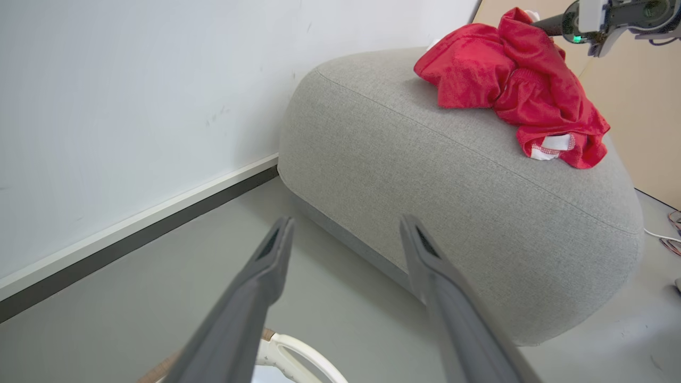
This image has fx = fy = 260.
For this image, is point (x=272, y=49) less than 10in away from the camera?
no

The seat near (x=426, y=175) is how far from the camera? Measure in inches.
Roughly 14in from the viewpoint.

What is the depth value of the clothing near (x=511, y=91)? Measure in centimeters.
The camera is 32cm from the clothing near (x=511, y=91).

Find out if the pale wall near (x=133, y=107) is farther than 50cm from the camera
no

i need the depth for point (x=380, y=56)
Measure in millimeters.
It's 452mm away.

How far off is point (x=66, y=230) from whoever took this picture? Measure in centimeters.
Close to 35cm.

